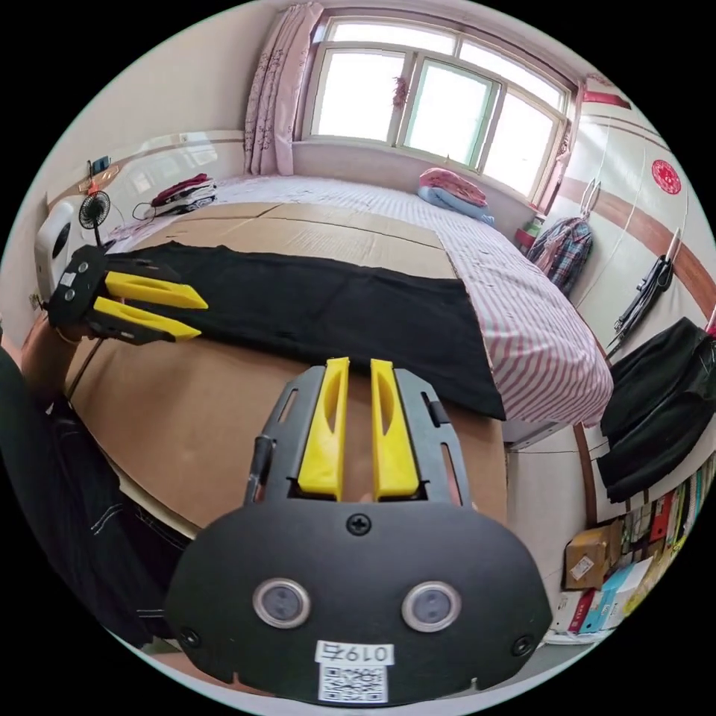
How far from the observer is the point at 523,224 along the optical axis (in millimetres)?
2021

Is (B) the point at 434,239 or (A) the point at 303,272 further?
(B) the point at 434,239

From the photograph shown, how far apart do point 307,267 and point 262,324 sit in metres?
0.204

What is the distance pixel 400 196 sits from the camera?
1.650 meters

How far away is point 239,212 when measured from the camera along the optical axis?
2.443ft

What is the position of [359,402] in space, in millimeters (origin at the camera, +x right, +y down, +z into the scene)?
(0, 51, 259)

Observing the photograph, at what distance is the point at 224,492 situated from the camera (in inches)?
6.66

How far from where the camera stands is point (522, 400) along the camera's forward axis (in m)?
0.548

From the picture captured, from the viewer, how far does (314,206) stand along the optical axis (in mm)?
866

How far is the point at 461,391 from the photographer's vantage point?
27.9 cm

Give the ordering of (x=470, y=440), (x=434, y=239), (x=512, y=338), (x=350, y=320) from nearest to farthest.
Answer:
(x=470, y=440)
(x=350, y=320)
(x=512, y=338)
(x=434, y=239)

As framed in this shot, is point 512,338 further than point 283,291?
Yes

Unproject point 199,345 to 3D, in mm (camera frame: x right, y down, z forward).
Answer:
(-254, -25, 274)

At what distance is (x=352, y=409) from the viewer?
252 mm

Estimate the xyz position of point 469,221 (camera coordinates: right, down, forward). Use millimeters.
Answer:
(986, -1249, 1478)

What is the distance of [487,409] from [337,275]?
37.5 cm

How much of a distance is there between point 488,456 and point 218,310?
481 millimetres

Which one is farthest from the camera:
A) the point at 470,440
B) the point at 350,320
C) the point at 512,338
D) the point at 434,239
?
the point at 434,239

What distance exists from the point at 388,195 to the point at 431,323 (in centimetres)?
192.7

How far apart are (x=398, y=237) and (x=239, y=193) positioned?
146.8 cm

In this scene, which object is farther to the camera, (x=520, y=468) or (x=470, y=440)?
(x=520, y=468)

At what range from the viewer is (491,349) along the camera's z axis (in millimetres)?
453

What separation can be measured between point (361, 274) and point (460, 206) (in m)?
2.085
